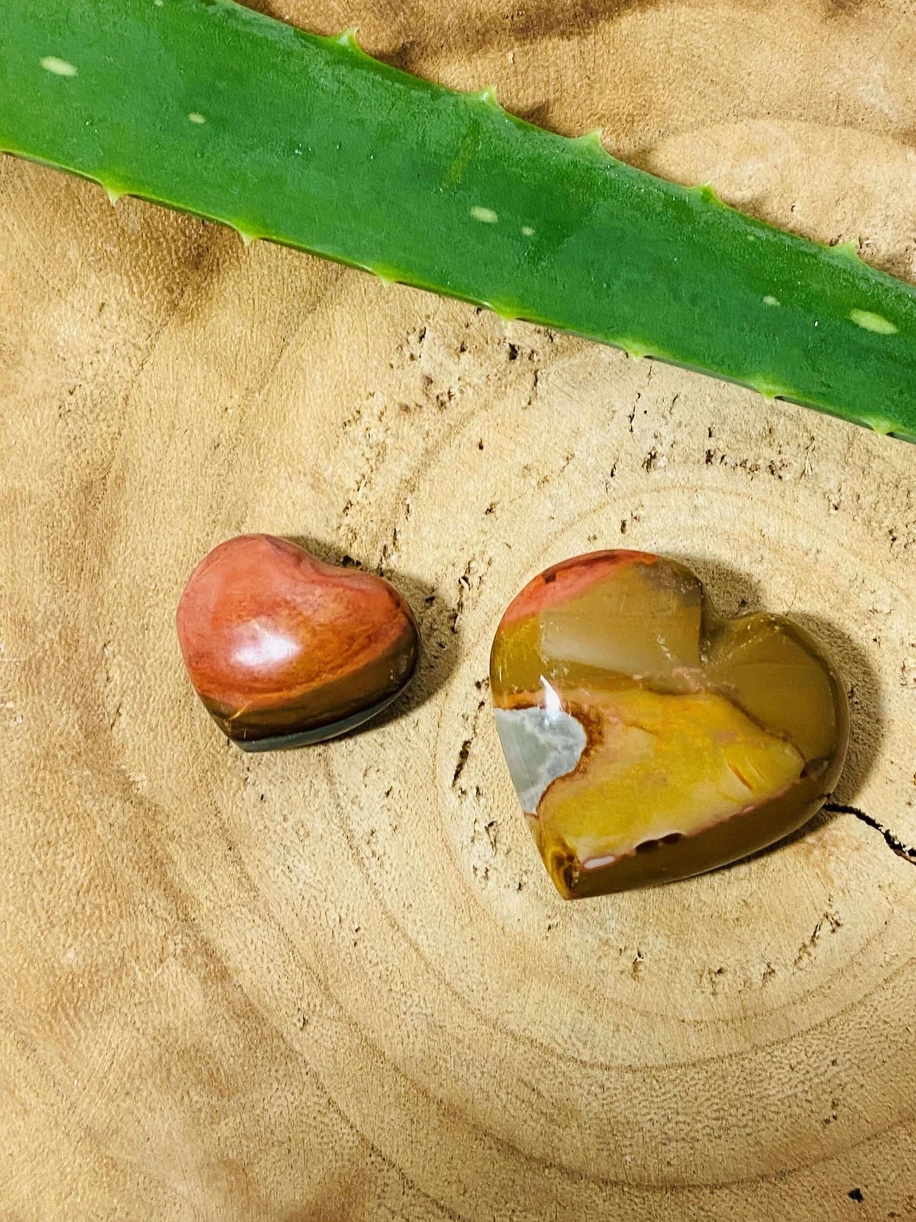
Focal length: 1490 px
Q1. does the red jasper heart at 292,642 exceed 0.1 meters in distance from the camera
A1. yep

